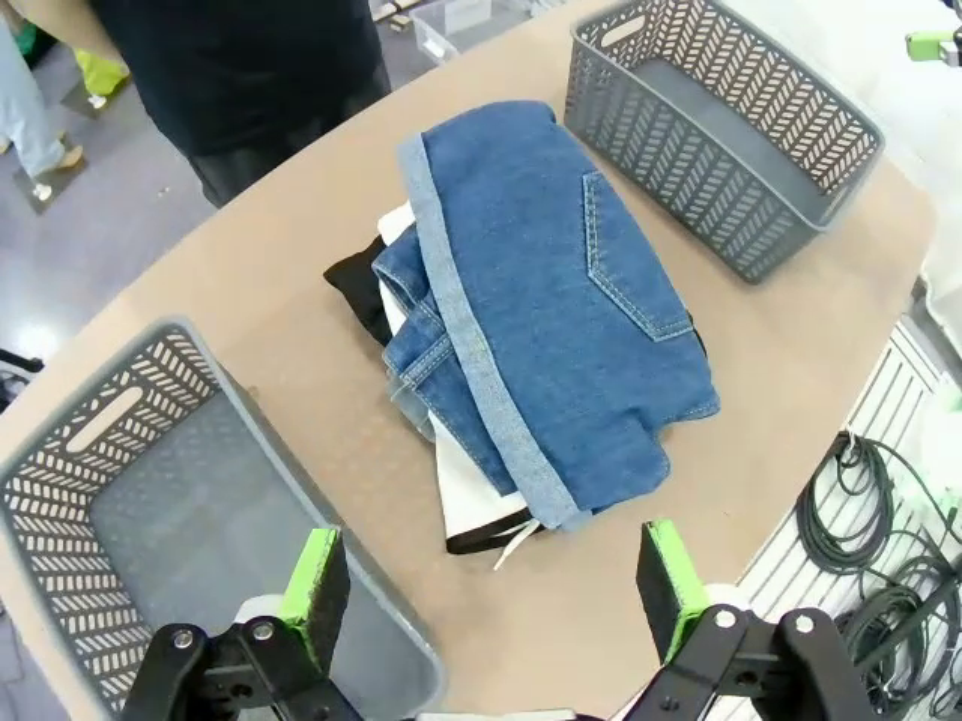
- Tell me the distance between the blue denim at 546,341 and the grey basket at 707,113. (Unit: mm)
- approx. 434 mm
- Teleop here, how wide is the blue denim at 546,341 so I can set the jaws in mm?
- approx. 222 mm
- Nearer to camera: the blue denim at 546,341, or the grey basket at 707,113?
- the blue denim
